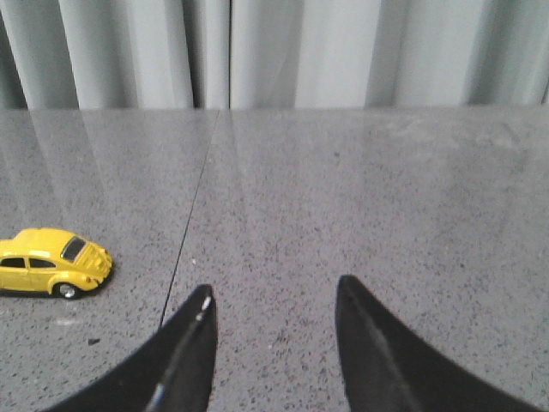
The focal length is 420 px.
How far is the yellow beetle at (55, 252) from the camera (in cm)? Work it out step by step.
Physical size ~ 4.9 cm
Edges: (50, 293), (59, 229)
Apparent size = sqrt((59 - 50)**2 + (293 - 229)**2) = 65 px
Depth = focal length * physical size / apparent size = 420 * 4.9 / 65 = 31.7 cm
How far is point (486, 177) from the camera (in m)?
0.490
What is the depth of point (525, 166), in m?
0.512
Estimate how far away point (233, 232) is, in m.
0.396
